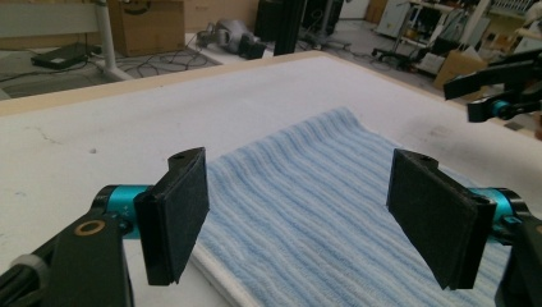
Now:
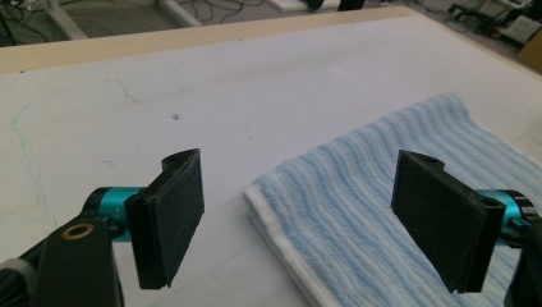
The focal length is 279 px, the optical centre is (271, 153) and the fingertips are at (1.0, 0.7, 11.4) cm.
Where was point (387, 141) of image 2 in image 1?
[283, 147]
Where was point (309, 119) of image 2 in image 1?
[219, 140]
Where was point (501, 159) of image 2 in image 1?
[383, 151]
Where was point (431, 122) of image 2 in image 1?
[324, 129]
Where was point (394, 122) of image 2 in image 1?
[289, 132]
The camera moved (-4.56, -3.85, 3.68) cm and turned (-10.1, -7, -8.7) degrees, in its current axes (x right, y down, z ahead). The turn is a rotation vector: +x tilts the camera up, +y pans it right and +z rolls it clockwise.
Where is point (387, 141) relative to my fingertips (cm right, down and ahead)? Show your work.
In image 1: (283, 147)
Lens distortion: small
Corrected for the turn = (283, 147) rotated by (10.1, 7, 8.7) degrees = (323, 101)
Parallax in x = 323 - 387 = -64 px
Pixels from centre = 323 - 271 = 52 px
Depth = (focal length × move right - pixels from centre × move ahead) / parallax = (279 × (-4.56) - 52 × 3.68) / (-64) = (-1272.24 - 191.36) / (-64) = -1463.6 / (-64) = 22.9 cm
Right of the camera = (x - centre x) × depth / focal length = (387 - 271) × 22.9 / 279 = 9.5 cm
Down from the camera = (y - centre y) × depth / focal length = (141 - 153) × 22.9 / 279 = -1.0 cm
Offset = (right, down, depth) - fingertips = (9.5, -1.0, 22.9) - (1.0, 0.7, 11.4) = (8.5, -1.7, 11.5) cm
Is that point where the fingertips would close? no
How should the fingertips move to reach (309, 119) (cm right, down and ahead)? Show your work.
In image 1: (219, 140)
Lens distortion: small
Corrected for the turn = (219, 140) rotated by (10.1, 7, 8.7) degrees = (259, 85)
Parallax in x = 259 - 309 = -50 px
Pixels from centre = 259 - 271 = -12 px
Depth = (focal length × move right - pixels from centre × move ahead) / parallax = (279 × (-4.56) - (-12) × 3.68) / (-50) = (-1272.24 - (-44.16)) / (-50) = -1228.08 / (-50) = 24.6 cm
Right of the camera = (x - centre x) × depth / focal length = (309 - 271) × 24.6 / 279 = 3.4 cm
Down from the camera = (y - centre y) × depth / focal length = (119 - 153) × 24.6 / 279 = -3.0 cm
Offset = (right, down, depth) - fingertips = (3.4, -3.0, 24.6) - (1.0, 0.7, 11.4) = (2.4, -3.7, 13.2) cm
Is that point where the fingertips would close? no
